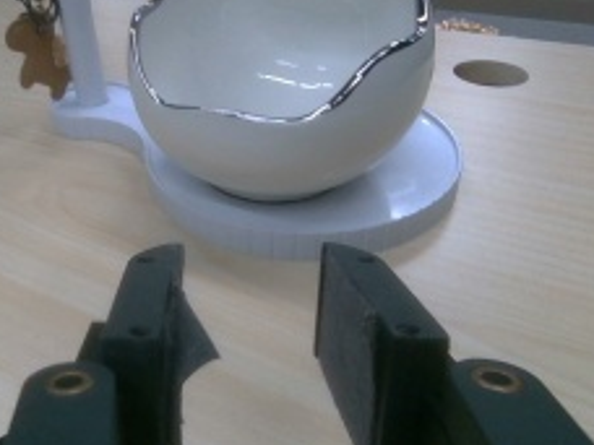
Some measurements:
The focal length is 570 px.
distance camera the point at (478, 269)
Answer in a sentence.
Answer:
In camera coordinates, the point at (478, 269) has a depth of 26.1 cm.
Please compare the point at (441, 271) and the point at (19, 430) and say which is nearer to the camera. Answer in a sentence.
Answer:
Of the point at (441, 271) and the point at (19, 430), the camera is closer to the point at (19, 430).
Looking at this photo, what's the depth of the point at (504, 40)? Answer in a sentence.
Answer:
Looking through the camera, the point at (504, 40) is about 49.3 cm away.
